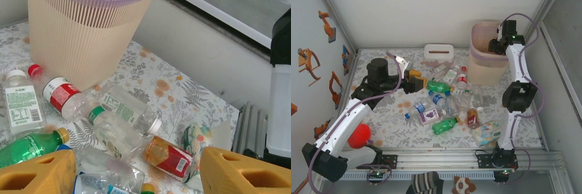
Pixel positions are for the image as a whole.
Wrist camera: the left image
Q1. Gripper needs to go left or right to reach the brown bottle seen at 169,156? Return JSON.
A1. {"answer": "right"}

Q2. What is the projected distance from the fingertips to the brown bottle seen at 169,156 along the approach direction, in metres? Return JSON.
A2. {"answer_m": 0.255}

